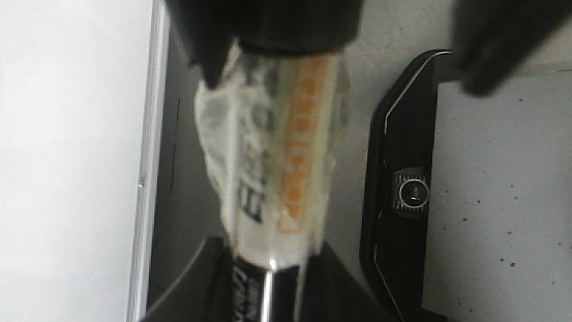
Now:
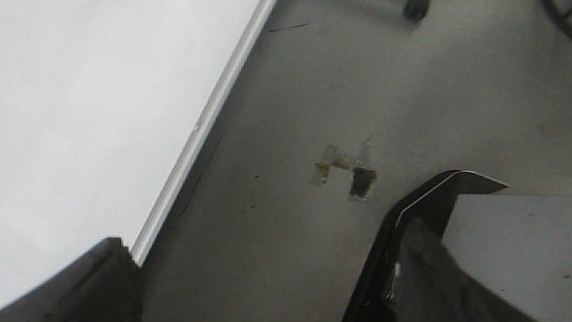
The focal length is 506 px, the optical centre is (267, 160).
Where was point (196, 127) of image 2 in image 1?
[141, 183]
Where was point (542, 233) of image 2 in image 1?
[537, 119]
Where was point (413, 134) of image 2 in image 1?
[374, 24]
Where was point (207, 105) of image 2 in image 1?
[143, 153]
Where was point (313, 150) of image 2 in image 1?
hidden
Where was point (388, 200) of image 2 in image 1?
[370, 102]
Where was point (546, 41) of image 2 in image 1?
out of view
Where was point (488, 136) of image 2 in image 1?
out of view
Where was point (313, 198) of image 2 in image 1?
hidden
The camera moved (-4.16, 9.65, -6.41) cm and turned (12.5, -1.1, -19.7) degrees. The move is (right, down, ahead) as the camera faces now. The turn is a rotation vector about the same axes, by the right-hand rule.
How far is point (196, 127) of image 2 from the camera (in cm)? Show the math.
Match in image 1: (141, 183)
Lens distortion: small
Without the rotation = (141, 183) rotated by (-12.5, 1.1, 19.7) degrees = (129, 250)
Shift in y = 250 - 127 = 123 px
Pixels from centre = 250 - 160 = 90 px
Depth = (focal length * move down - pixels from centre * move ahead) / shift = (506 * 9.65 - 90 * (-6.41)) / 123 = (4882.9 - (-576.9)) / 123 = 5459.8 / 123 = 44.4 cm
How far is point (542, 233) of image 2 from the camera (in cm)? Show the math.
Match in image 1: (537, 119)
Lens distortion: small
Without the rotation = (537, 119) rotated by (-12.5, 1.1, 19.7) degrees = (536, 327)
Shift in y = 327 - 233 = 94 px
Pixels from centre = 327 - 160 = 167 px
Depth = (focal length * move down - pixels from centre * move ahead) / shift = (506 * 9.65 - 167 * (-6.41)) / 94 = (4882.9 - (-1070.47)) / 94 = 5953.37 / 94 = 63.3 cm
